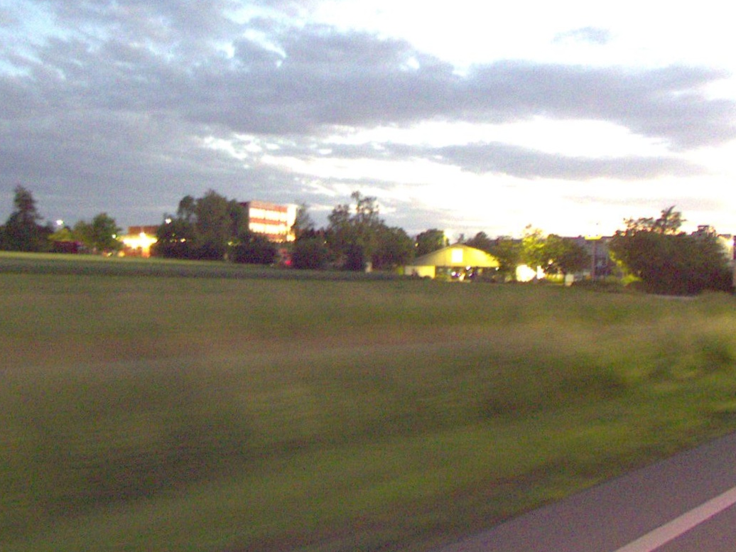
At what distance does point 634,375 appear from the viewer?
11.5m

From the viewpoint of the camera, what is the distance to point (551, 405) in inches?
377

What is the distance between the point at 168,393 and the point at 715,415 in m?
6.78

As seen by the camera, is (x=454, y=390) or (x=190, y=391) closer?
(x=190, y=391)

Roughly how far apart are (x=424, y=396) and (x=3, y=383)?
4726mm

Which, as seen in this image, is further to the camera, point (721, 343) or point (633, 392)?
point (721, 343)

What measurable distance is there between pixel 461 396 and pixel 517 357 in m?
1.85

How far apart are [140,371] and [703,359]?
36.6 feet

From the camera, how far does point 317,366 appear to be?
28.7 ft

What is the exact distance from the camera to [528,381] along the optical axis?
9872 mm

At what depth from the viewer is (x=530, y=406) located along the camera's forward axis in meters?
9.49

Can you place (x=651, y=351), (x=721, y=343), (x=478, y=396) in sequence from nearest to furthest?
(x=478, y=396)
(x=651, y=351)
(x=721, y=343)

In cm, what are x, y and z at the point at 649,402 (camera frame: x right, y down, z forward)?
(373, 164, 1015)

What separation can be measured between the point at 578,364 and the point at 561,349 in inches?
18.0

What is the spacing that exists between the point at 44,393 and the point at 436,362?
537cm

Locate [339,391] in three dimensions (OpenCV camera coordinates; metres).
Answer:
(-0.35, 1.31, 8.34)

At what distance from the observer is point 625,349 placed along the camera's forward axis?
12.9 metres

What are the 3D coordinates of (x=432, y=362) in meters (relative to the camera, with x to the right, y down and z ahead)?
(0.82, 1.11, 9.62)

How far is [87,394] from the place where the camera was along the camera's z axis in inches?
231

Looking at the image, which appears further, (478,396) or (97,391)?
(478,396)

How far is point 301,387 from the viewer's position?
295 inches

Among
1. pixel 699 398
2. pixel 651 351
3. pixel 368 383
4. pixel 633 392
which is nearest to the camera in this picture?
pixel 368 383

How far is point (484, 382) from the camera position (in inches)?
358
